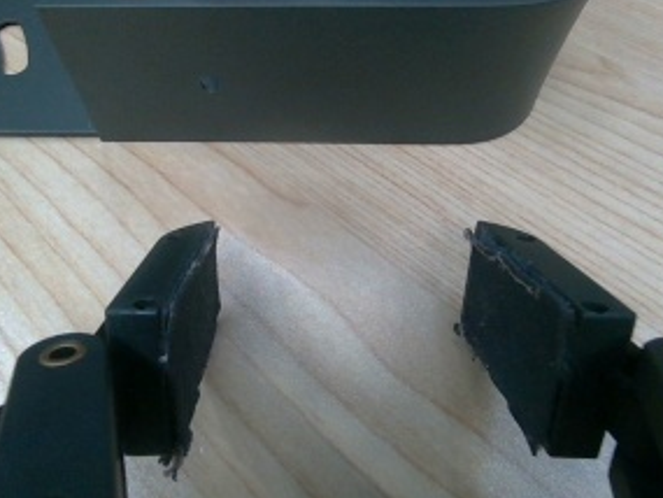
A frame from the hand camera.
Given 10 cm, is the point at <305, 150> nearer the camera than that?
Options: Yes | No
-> No
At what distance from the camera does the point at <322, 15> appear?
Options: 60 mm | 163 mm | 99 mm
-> 99 mm
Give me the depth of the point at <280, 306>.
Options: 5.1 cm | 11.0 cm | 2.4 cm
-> 11.0 cm
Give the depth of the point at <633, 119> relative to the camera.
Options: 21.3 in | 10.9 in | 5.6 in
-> 5.6 in
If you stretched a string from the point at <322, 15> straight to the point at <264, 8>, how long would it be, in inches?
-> 0.5 in
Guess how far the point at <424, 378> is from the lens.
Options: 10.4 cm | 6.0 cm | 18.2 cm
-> 10.4 cm
